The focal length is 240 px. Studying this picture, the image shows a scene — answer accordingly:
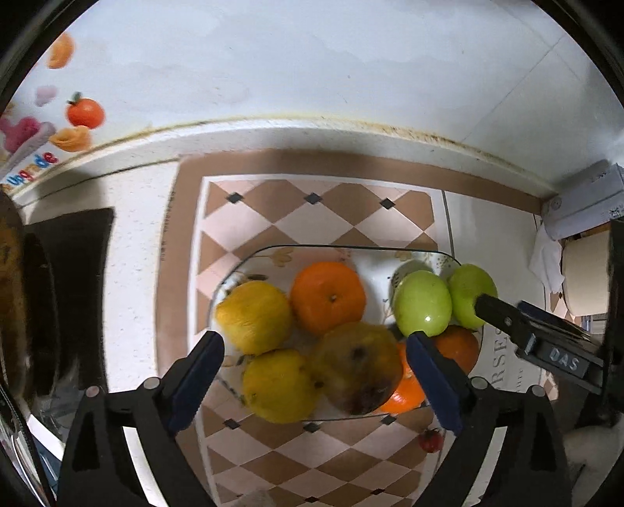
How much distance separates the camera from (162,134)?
0.202 m

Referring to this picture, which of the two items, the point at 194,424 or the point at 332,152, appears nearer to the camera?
the point at 194,424

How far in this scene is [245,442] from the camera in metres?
0.195

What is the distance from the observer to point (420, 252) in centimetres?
21.7

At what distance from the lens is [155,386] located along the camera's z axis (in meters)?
0.064

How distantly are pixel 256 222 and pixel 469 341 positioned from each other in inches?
9.40

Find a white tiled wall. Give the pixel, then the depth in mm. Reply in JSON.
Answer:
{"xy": [312, 59], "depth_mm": 140}

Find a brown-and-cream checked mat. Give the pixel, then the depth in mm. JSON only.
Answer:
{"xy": [320, 222], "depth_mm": 243}

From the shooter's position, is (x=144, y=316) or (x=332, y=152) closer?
(x=144, y=316)

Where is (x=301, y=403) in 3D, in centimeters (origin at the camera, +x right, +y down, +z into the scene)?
(-0.9, 9.9, 15.1)

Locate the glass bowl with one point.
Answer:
(351, 250)

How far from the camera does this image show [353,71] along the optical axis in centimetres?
15.2

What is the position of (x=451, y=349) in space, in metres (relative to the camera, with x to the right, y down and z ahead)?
(0.122, 0.075, 0.177)

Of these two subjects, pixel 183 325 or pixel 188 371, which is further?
pixel 183 325

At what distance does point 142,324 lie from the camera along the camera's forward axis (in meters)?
0.207

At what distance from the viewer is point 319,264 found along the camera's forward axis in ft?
0.621

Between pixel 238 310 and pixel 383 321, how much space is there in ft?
0.459

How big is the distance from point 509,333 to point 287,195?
0.238m

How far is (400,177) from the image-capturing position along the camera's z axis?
26.3cm

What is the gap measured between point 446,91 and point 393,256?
17.6 cm
